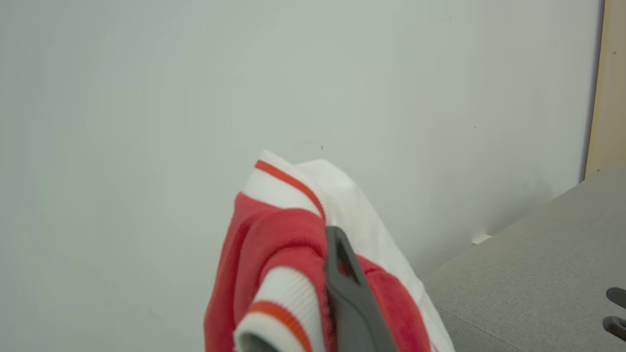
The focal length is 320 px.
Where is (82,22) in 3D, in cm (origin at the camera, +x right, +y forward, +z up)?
(-31.6, 43.2, 21.0)

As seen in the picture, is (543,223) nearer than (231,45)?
No

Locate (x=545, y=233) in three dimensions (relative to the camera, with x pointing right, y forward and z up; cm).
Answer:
(48.5, 66.8, -11.9)

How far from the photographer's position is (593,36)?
131.9 cm

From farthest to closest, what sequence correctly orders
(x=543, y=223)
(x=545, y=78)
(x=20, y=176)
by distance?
1. (x=545, y=78)
2. (x=543, y=223)
3. (x=20, y=176)

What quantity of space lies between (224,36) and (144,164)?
0.246 meters

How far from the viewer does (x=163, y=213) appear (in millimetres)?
528

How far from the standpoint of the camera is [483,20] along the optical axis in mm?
897

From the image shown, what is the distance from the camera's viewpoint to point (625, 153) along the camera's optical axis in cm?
125.9

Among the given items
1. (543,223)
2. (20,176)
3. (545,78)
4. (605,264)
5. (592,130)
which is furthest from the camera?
(592,130)

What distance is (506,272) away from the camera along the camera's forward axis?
1.864 feet

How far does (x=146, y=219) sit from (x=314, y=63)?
0.415m

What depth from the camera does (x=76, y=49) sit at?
1.423ft

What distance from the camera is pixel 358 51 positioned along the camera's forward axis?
27.21 inches

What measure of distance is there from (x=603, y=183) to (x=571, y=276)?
20.05 inches

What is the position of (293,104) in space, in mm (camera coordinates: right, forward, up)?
(-38, 629, 137)

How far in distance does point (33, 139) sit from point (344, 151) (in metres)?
0.531

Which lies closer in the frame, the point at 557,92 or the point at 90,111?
the point at 90,111

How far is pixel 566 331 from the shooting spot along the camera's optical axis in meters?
0.431

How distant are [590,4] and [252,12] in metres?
1.447

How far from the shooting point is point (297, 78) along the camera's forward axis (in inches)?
24.53

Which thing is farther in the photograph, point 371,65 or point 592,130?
point 592,130

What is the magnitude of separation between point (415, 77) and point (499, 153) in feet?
1.579
